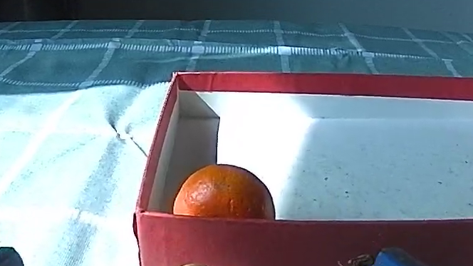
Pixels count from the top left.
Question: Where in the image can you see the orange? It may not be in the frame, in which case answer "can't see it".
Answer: column 224, row 192

